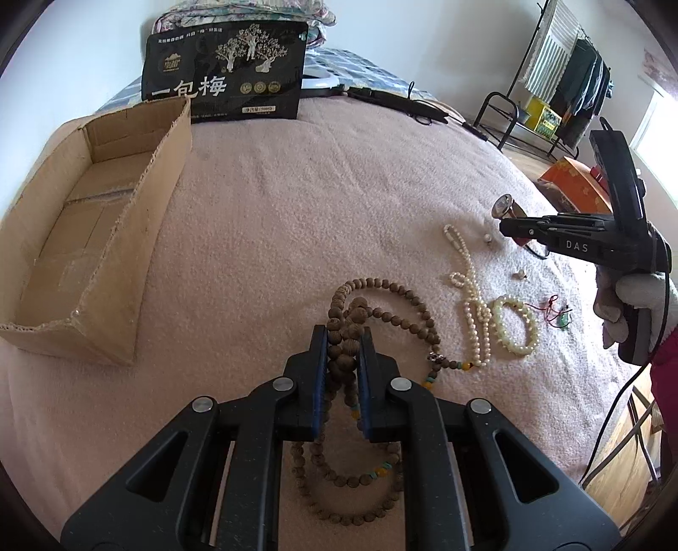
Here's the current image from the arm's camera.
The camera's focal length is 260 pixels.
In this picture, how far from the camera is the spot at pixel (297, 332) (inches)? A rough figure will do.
6 in or so.
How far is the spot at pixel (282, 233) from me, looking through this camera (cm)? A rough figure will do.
Roughly 19 cm.
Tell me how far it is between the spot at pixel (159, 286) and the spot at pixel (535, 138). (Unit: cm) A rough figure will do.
My estimate is 313 cm.
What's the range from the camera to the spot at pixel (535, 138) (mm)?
Somewhere near 1917 mm.
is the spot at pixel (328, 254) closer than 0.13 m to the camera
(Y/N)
N
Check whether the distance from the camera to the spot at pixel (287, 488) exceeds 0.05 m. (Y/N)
Y
